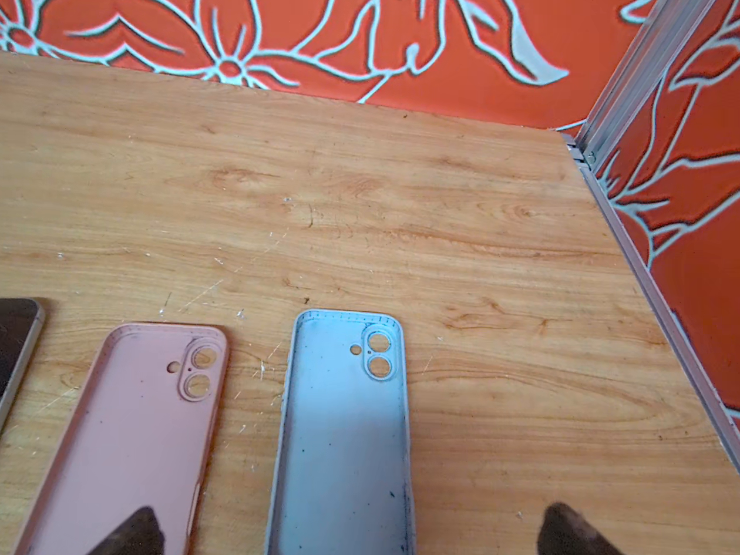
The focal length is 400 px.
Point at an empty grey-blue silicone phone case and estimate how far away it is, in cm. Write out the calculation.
Position in the image: (342, 452)
Edge pixels: (278, 449), (409, 457)
Size in the image = √((409 − 278)² + (457 − 449)²) = 131 px
Actual size ≈ 7.4 cm
Distance from the camera = focal length × actual size ÷ size in the image = 400 × 7.4 ÷ 131 = 22.6 cm
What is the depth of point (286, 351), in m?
0.261
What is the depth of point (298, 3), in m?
0.419
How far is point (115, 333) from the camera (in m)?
0.245
